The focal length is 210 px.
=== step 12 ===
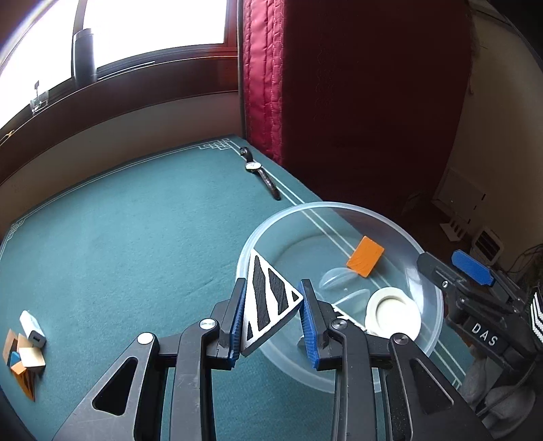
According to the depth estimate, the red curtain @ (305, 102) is 0.338 m from the camera.
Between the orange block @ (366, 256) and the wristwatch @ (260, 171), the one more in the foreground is the orange block.
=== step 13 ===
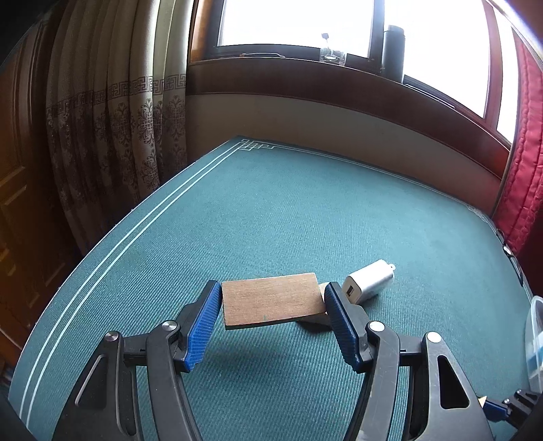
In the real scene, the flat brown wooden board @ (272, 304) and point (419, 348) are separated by 0.081 m, point to point.
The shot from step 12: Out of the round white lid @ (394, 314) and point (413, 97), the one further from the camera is point (413, 97).
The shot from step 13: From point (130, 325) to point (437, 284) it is 0.318 m.
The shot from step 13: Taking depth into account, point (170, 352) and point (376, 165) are 0.580 m apart.
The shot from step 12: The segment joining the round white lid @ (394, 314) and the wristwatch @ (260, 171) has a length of 0.298 m.
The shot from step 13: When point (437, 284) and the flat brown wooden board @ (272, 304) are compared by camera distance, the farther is point (437, 284).
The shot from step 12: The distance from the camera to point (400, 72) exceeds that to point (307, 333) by 0.290 m.
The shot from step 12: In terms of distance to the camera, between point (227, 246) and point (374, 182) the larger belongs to point (374, 182).
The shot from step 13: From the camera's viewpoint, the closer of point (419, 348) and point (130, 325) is point (419, 348).
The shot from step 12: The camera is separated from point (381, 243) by 0.258 m.
